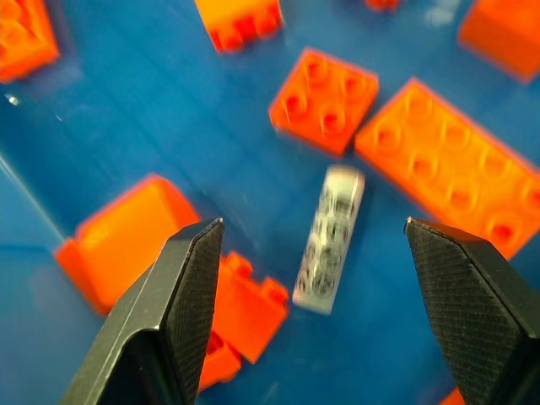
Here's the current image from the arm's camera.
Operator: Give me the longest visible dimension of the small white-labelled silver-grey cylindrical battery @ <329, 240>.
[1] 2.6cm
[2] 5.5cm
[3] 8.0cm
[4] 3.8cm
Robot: 2
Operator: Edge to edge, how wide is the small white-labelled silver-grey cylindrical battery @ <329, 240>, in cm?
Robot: 1.4cm
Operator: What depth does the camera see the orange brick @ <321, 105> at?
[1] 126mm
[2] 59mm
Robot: 1
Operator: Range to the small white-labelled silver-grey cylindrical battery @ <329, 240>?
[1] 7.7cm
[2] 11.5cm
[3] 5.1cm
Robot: 2
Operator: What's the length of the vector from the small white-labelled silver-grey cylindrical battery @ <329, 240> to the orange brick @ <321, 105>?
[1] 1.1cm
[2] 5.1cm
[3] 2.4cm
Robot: 2
